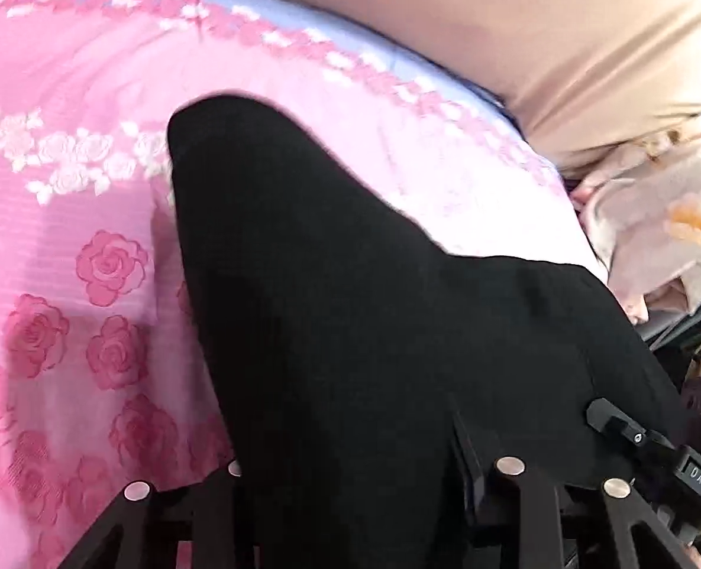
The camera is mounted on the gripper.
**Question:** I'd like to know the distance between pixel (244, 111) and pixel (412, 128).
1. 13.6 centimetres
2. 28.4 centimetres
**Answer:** 2

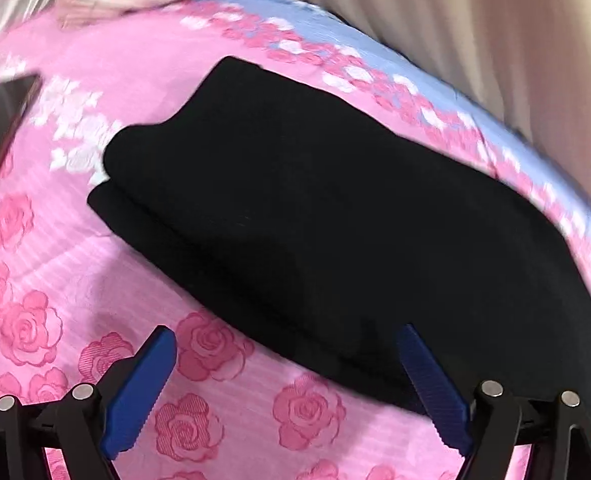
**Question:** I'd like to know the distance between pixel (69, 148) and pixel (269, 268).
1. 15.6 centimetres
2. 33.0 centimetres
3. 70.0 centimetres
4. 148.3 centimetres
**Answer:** 1

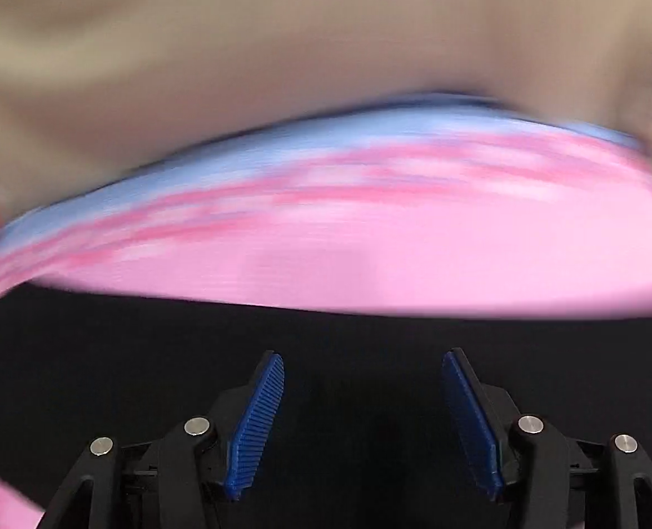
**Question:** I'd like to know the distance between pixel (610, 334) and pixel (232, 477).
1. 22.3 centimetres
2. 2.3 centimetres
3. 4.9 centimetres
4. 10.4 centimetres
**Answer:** 1

